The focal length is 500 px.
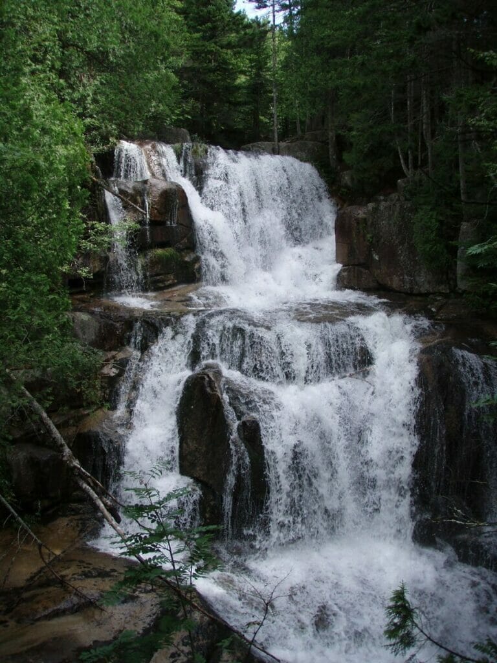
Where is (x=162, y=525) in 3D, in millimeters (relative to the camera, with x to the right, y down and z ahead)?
(-558, 1253, 3258)

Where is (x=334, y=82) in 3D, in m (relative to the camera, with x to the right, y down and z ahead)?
(2.54, -7.32, 14.84)

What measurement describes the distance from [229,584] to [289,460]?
232 centimetres

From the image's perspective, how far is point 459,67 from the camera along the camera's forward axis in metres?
9.30

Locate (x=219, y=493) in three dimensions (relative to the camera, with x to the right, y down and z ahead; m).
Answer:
(-0.48, 2.70, 8.41)

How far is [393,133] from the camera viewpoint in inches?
528

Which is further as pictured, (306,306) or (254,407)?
(306,306)

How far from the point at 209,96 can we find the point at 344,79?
1205cm

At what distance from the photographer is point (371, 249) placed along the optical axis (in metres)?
13.5

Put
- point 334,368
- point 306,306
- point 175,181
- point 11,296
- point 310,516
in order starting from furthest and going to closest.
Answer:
point 175,181 → point 306,306 → point 334,368 → point 310,516 → point 11,296

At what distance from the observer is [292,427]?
29.1 feet

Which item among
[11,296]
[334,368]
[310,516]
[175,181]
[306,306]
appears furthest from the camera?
[175,181]

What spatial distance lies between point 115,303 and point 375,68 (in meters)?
7.97

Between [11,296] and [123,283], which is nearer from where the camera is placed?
[11,296]

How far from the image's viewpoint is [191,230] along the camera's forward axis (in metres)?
14.6

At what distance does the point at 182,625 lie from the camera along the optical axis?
2.96m

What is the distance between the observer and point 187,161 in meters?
16.4

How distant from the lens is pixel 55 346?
6.43 m

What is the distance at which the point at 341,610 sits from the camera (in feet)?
22.2

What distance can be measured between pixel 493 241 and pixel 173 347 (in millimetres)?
6274

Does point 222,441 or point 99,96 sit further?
point 99,96

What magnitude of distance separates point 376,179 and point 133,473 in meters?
14.1

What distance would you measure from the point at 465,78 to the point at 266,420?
819 centimetres
